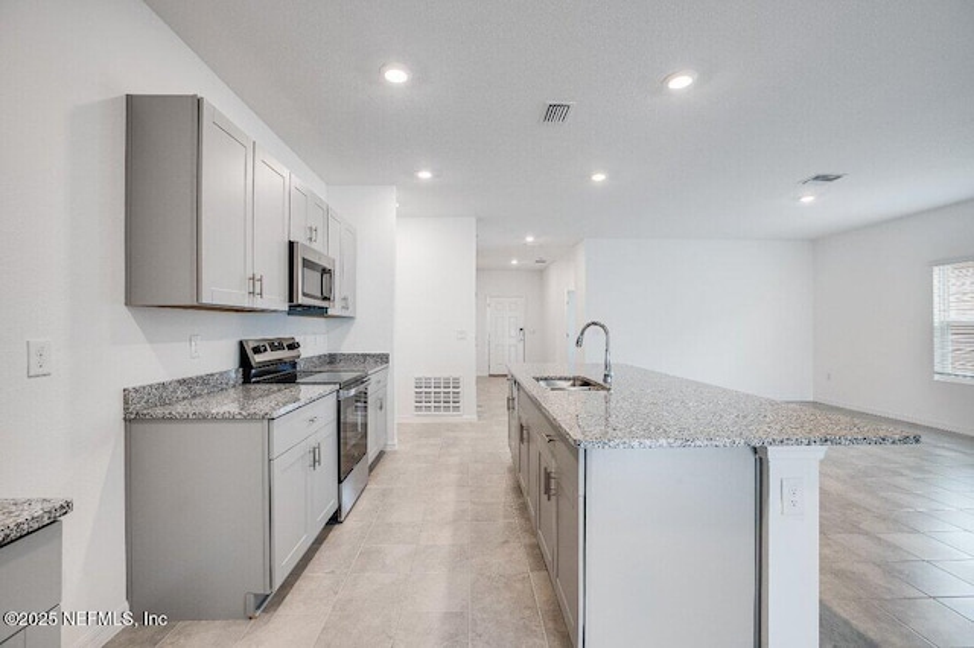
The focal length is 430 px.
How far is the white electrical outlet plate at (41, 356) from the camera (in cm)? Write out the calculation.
Edges: (39, 340), (39, 377)
True span ≈ 12.4 cm
Apparent span = 377 − 340 = 37 px
Depth = focal length × true span / apparent span = 430 × 12.4 / 37 = 144.1 cm
